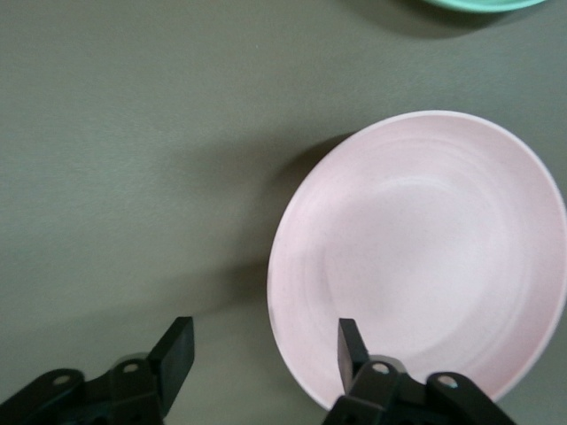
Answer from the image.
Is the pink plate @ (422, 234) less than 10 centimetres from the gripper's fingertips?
No
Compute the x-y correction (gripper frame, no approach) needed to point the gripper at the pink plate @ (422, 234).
10.1 centimetres to the right / 4.4 centimetres up
